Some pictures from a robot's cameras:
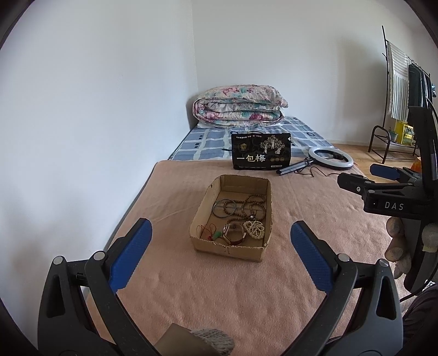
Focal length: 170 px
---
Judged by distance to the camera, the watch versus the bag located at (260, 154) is closer.
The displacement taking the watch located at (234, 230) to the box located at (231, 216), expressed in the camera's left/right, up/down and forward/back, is 3 mm to the left, 23 mm up and 53 mm forward.
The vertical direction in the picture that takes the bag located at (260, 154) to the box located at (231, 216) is down.
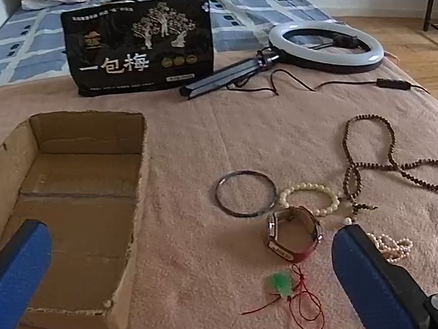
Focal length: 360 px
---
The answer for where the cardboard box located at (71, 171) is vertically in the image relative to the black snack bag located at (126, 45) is down.
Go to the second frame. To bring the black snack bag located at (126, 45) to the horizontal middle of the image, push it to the right.
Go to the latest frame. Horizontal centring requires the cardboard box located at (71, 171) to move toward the right.
